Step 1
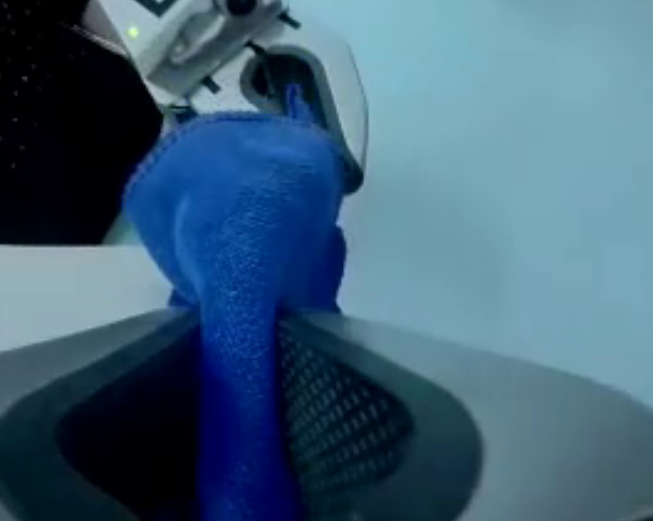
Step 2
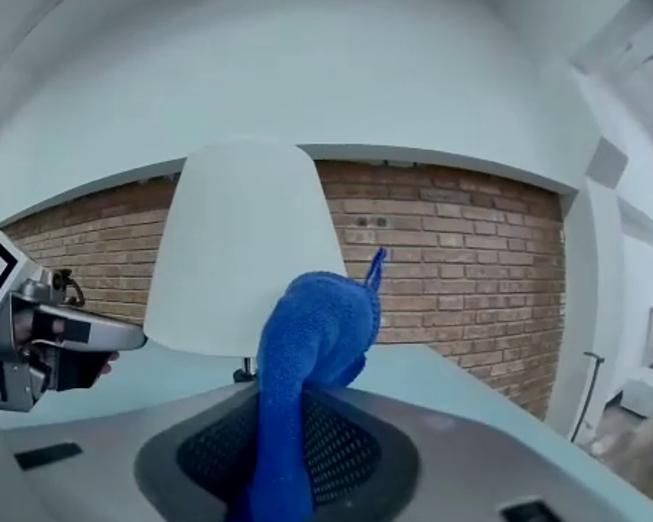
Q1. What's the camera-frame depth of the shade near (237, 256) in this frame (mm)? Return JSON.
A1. {"result_mm": 137}

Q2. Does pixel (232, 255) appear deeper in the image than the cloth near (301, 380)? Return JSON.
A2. {"result": true}

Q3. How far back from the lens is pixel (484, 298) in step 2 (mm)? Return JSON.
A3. {"result_mm": 823}

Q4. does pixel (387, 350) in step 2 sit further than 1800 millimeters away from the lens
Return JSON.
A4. {"result": false}

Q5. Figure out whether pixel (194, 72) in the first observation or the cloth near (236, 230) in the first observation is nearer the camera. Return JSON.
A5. {"result": "cloth near (236, 230) in the first observation"}

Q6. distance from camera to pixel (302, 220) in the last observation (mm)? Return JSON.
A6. {"result_mm": 166}

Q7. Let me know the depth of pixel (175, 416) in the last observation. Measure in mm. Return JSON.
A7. {"result_mm": 53}

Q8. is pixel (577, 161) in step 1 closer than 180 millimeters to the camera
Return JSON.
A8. {"result": false}

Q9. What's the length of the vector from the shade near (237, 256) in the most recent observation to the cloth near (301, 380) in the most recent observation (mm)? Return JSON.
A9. {"result_mm": 89}

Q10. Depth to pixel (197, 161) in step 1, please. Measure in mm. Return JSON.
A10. {"result_mm": 109}

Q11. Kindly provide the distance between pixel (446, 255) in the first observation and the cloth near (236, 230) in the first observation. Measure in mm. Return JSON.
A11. {"result_mm": 350}

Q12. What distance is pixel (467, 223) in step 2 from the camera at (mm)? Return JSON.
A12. {"result_mm": 843}

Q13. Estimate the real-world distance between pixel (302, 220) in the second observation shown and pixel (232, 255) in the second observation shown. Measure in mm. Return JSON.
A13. {"result_mm": 60}

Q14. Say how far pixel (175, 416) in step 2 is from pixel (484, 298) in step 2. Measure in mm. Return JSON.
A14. {"result_mm": 1045}

